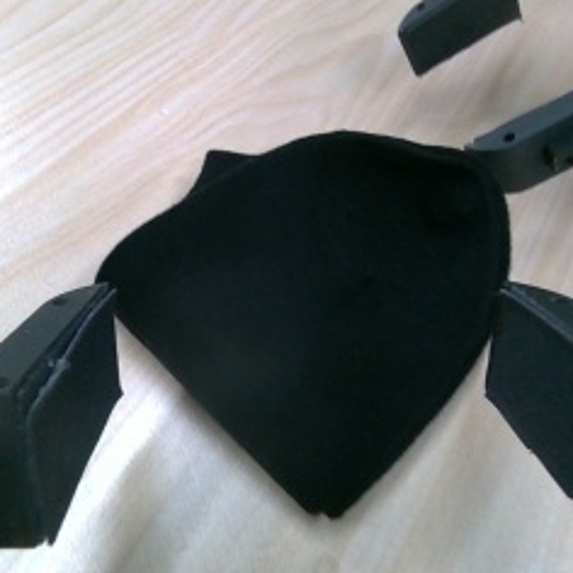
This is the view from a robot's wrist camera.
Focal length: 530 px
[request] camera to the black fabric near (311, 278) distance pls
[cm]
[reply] 14.8
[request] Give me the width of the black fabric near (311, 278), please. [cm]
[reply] 9.6
